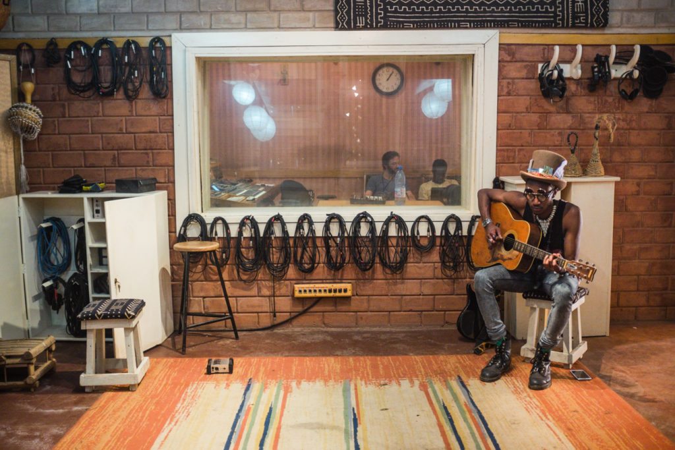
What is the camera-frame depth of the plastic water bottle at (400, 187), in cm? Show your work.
Edge pixels: (399, 165), (399, 204)
Physical size parallel to the image plane: about 35.2 cm
Size in the image = 204 - 165 = 39 px
Focal length: about 690 px
Distance = focal length * physical size / size in the image = 690 * 35.2 / 39 = 622.8 cm
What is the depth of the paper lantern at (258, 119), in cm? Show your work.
Edge pixels: (242, 118), (271, 118)
Physical size parallel to the image plane: about 24.9 cm
Size in the image = 271 - 242 = 29 px
Distance = focal length * physical size / size in the image = 690 * 24.9 / 29 = 592.4 cm
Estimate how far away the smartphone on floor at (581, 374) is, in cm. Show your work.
Edge pixels: (570, 370), (592, 378)
Physical size parallel to the image plane: about 16.4 cm
Size in the image = sqrt((592 - 570)^2 + (378 - 370)^2) = 23 px
Distance = focal length * physical size / size in the image = 690 * 16.4 / 23 = 492.0 cm
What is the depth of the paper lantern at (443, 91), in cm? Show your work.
Edge pixels: (446, 78), (446, 101)
Physical size parallel to the image plane: about 20.0 cm
Size in the image = 101 - 78 = 23 px
Distance = focal length * physical size / size in the image = 690 * 20.0 / 23 = 600.0 cm
